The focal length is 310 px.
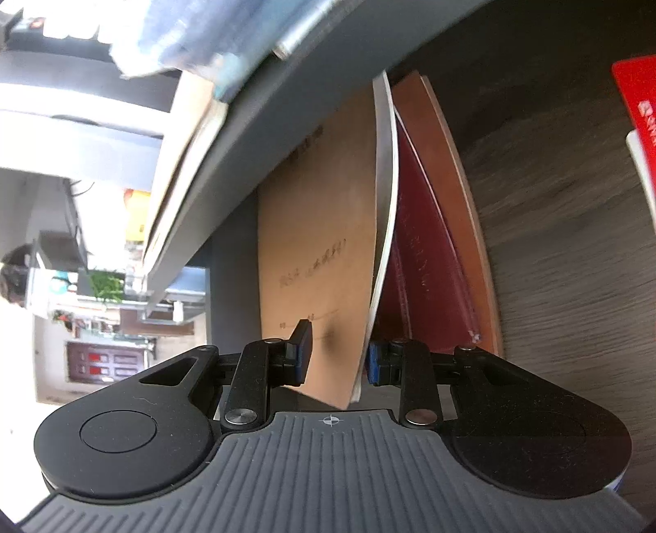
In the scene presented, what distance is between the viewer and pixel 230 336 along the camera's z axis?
0.261 m

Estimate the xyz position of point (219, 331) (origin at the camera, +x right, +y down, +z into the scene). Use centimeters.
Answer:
(-10.2, 5.6, 25.7)

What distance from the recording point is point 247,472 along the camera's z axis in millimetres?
46

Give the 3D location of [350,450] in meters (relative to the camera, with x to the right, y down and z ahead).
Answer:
(0.003, 0.035, 0.052)

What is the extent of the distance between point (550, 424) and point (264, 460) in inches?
2.49

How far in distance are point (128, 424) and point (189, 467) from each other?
20mm

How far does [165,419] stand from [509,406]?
3.18 inches

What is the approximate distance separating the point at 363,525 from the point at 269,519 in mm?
15

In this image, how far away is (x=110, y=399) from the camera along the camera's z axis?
5.7cm

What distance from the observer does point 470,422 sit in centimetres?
5.6

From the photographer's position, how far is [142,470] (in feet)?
0.134

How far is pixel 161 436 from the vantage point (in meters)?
0.051

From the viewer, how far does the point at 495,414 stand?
5.8cm

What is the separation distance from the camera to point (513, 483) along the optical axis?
0.127 ft
